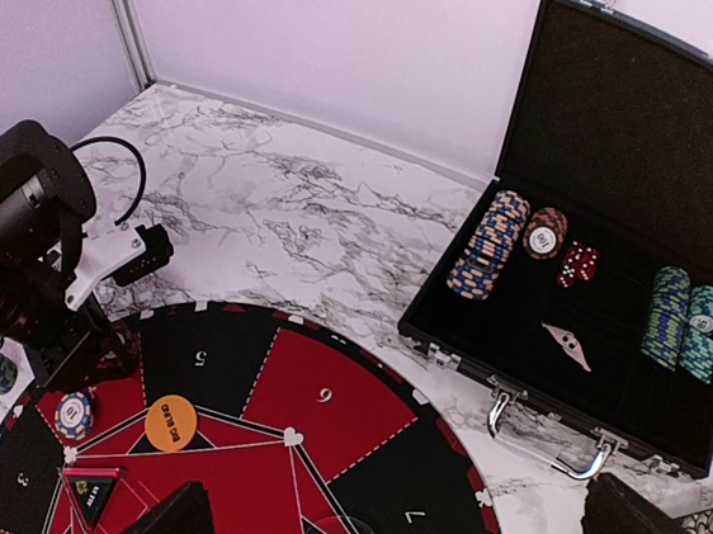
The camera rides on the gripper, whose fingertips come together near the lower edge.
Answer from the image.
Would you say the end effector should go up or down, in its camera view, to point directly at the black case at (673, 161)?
Shift up, then it points at the black case.

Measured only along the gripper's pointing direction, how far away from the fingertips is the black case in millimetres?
286 millimetres.

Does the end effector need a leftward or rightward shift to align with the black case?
For the black case, it's right.

